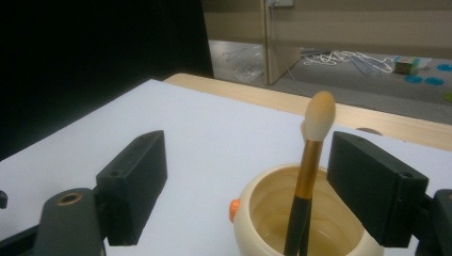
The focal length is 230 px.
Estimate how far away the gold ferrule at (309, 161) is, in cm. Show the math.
Actual size ≈ 4.5 cm
Opposite edges: (302, 198), (314, 140)
Size in the image = sqrt((314 - 302)^2 + (198 - 140)^2) = 59 px
Distance from the camera = focal length * actual size / size in the image = 230 * 4.5 / 59 = 17.5 cm
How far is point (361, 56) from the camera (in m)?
2.208
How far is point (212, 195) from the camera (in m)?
0.309
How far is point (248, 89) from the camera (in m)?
0.573
